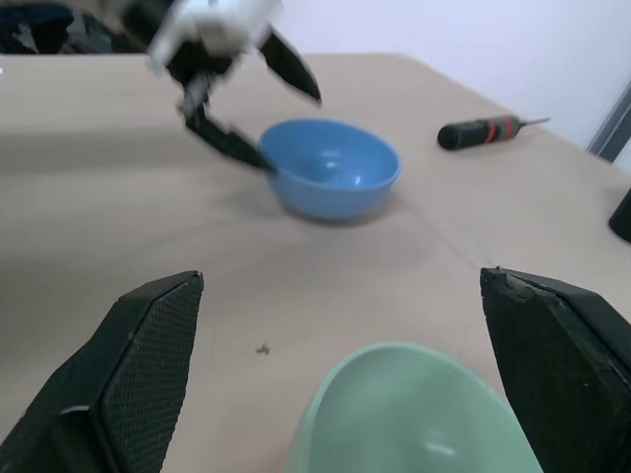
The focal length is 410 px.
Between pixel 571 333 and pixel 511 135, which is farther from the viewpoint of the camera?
pixel 511 135

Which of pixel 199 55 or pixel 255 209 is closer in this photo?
pixel 199 55

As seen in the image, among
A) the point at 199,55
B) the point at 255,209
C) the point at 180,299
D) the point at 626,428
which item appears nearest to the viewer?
the point at 626,428

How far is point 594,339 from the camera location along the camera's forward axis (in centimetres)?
6.5

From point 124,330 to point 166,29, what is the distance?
0.756 ft

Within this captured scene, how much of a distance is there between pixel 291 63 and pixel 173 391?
30.4 cm

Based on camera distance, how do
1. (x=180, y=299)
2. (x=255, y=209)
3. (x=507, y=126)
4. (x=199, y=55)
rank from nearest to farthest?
1. (x=180, y=299)
2. (x=199, y=55)
3. (x=255, y=209)
4. (x=507, y=126)

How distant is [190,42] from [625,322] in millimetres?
253

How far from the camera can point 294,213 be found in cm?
35.9

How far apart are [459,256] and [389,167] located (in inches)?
4.09

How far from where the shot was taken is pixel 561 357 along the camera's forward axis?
0.068m

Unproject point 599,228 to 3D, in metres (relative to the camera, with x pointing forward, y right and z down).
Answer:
(0.452, 0.310, -0.009)

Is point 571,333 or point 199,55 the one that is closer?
point 571,333

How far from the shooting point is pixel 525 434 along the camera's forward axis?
0.083 meters

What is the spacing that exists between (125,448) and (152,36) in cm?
25.3

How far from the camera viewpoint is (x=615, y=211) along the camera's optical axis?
454 millimetres

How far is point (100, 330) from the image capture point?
0.223 feet

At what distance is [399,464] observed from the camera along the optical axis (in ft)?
0.655

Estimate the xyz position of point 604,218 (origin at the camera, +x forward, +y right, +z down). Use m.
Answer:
(0.473, 0.330, -0.020)

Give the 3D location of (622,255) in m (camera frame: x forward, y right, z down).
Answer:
(0.418, 0.310, 0.019)

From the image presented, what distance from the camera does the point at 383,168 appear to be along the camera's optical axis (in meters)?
0.397

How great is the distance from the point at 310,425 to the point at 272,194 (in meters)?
0.246

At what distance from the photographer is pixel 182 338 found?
0.085 m
